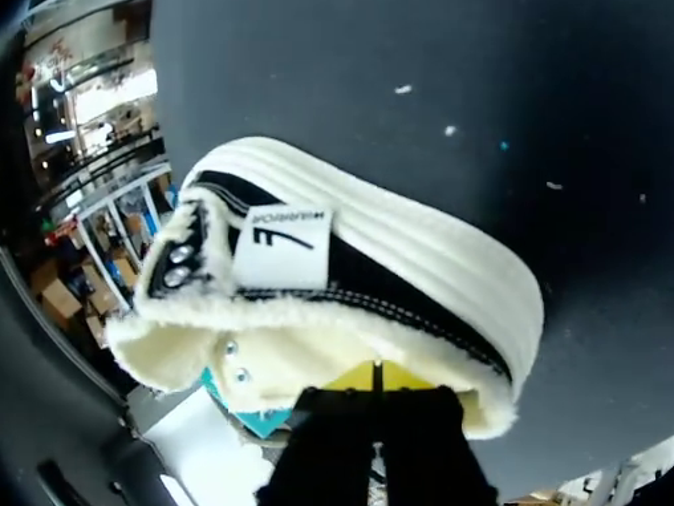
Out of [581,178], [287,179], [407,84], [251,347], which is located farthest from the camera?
[251,347]

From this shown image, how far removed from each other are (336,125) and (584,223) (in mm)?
109

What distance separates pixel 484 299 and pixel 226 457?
4.233m

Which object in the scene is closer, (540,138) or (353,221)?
(540,138)

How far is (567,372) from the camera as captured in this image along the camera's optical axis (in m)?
0.087

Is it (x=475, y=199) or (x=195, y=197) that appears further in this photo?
(x=195, y=197)

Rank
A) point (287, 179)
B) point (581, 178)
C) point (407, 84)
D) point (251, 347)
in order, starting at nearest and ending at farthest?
point (581, 178) → point (407, 84) → point (287, 179) → point (251, 347)

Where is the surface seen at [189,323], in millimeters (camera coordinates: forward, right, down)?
(82, -50, 23)

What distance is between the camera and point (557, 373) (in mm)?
91

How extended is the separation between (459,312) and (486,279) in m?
0.017

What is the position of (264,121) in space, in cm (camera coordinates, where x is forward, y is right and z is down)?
(15.8, -4.8, -8.2)

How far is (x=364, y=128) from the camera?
109mm

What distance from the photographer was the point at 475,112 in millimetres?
73

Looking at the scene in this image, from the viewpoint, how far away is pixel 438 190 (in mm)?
99

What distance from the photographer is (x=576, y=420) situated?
8.9 centimetres

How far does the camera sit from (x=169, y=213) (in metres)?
2.420

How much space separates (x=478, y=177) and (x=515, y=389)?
0.245ft

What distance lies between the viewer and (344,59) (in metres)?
0.097

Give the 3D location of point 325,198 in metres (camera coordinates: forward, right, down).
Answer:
(0.113, -0.005, -0.022)

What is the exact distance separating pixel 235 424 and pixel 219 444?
234.2 centimetres

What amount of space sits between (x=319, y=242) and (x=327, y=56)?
0.084 meters

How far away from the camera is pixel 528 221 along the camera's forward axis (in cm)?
7.8
